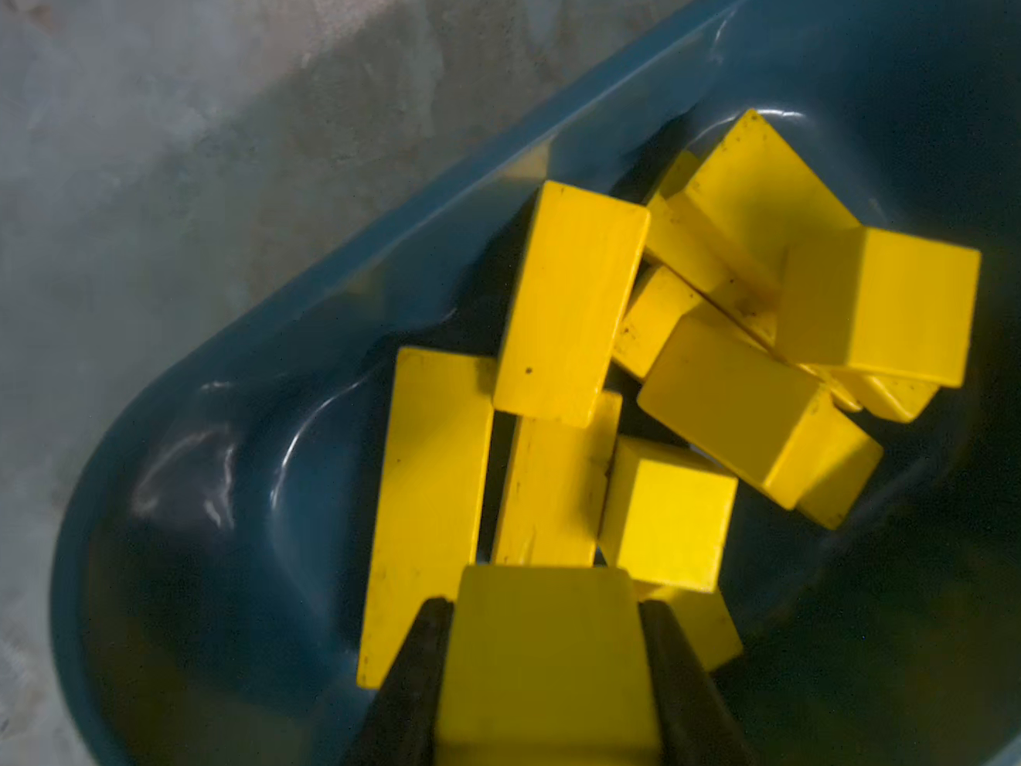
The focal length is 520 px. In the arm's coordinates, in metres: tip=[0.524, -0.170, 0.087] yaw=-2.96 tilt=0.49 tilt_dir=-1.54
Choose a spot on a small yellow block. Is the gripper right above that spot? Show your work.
Small yellow block: at (559, 457)
Spot straight below the gripper: (523, 508)
Error right in the image: about 0.011 m
Error up in the image: about 0.013 m
Image right, in the arm's axes = (cos(yaw), sin(yaw)) = (cos(-2.96), sin(-2.96)) = (-0.984, -0.181)
Image up, in the arm's axes = (-sin(yaw), cos(yaw)) = (0.181, -0.984)
Move = error right * image right + error up * image up = 0.011 * (-0.984, -0.181) + 0.013 * (0.181, -0.984) = (-0.008, -0.015) m
Target = tip + move = (0.524, -0.170) + (-0.008, -0.015) = (0.516, -0.185) m
Length of the move = sqrt((-0.008)^2 + (-0.015)^2) = 0.017 m
Lined up (within 0.02 m)? 0.017 < 0.02, so yes
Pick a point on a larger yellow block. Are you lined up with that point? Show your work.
Larger yellow block: at (879, 311)
Spot straight below the gripper: (523, 508)
Error right in the image: about 0.081 m
Error up in the image: about 0.052 m
Image right, in the arm's axes = (cos(yaw), sin(yaw)) = (cos(-2.96), sin(-2.96)) = (-0.984, -0.181)
Image up, in the arm's axes = (-sin(yaw), cos(yaw)) = (0.181, -0.984)
Move = error right * image right + error up * image up = 0.081 * (-0.984, -0.181) + 0.052 * (0.181, -0.984) = (-0.070, -0.066) m
Target = tip + move = (0.524, -0.170) + (-0.070, -0.066) = (0.454, -0.236) m
Length of the move = sqrt((-0.070)^2 + (-0.066)^2) = 0.096 m
Lined up (within 0.02 m)? 0.096 >= 0.02, so no
